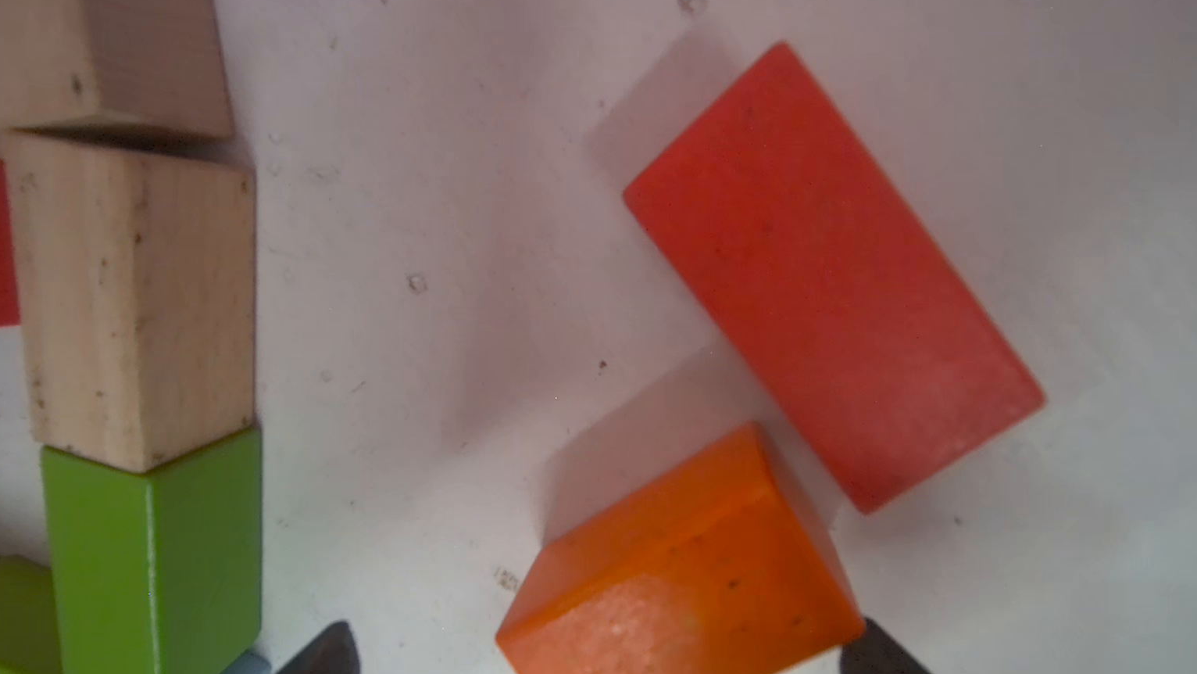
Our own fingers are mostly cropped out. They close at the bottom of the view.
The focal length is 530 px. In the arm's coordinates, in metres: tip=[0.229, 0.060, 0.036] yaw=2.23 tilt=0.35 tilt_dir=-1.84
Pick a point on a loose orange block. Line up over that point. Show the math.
Loose orange block: at (677, 596)
Spot straight below the gripper: (611, 641)
Offset right in the picture ≈ 0.012 m
Offset up in the picture ≈ 0.010 m
Picture right, in the arm's axes = (cos(yaw), sin(yaw)) = (cos(2.23), sin(2.23)) = (-0.612, 0.790)
Picture up, in the arm's axes = (-sin(yaw), cos(yaw)) = (-0.790, -0.612)
Move = offset right × picture right + offset up × picture up = 0.012 × (-0.612, 0.790) + 0.010 × (-0.790, -0.612) = (-0.015, 0.003) m
Target = tip + move = (0.229, 0.060) + (-0.015, 0.003) = (0.214, 0.063) m
Distance to move = √((-0.015)² + 0.003²) = 0.015 m
Lined up to begin with (within 0.02 m)? 0.015 < 0.02, so yes
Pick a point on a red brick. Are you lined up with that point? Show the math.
Red brick: at (831, 279)
Spot straight below the gripper: (611, 641)
Offset right in the picture ≈ 0.033 m
Offset up in the picture ≈ 0.062 m
Picture right, in the arm's axes = (cos(yaw), sin(yaw)) = (cos(2.23), sin(2.23)) = (-0.612, 0.790)
Picture up, in the arm's axes = (-sin(yaw), cos(yaw)) = (-0.790, -0.612)
Move = offset right × picture right + offset up × picture up = 0.033 × (-0.612, 0.790) + 0.062 × (-0.790, -0.612) = (-0.069, -0.012) m
Target = tip + move = (0.229, 0.060) + (-0.069, -0.012) = (0.160, 0.048) m
Distance to move = √((-0.069)² + (-0.012)²) = 0.070 m
Lined up (within 0.02 m)? 0.070 ≥ 0.02, so no
